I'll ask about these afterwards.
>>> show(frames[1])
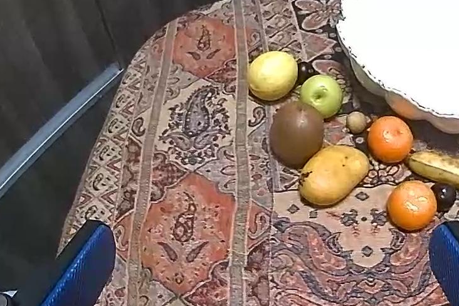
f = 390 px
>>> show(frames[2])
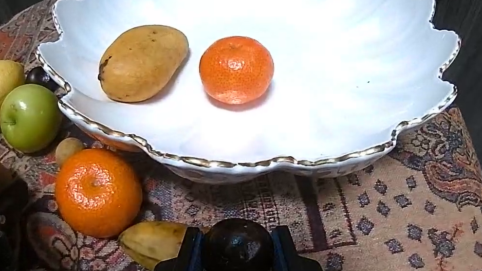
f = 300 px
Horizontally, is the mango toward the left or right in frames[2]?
left
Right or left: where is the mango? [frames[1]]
right
